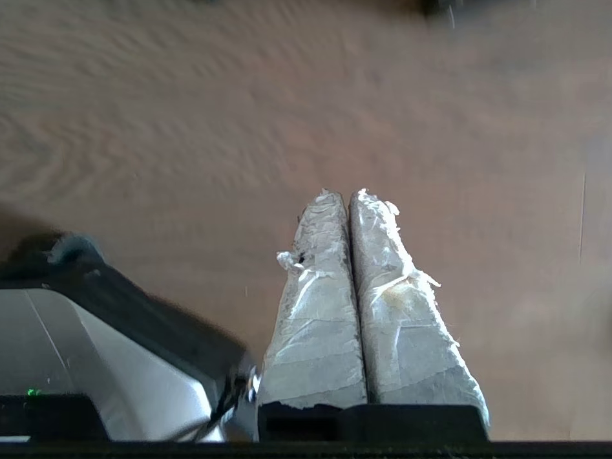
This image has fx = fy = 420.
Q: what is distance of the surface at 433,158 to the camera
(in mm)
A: I'd say 553 mm.
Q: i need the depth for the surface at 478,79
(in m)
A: Roughly 0.533 m.
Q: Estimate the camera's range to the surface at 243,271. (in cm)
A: Depth: 59.0 cm.
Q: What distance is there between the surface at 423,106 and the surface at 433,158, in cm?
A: Approximately 6.8 cm.
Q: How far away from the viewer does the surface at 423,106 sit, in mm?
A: That's 541 mm.
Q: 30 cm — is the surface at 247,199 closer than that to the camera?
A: nope
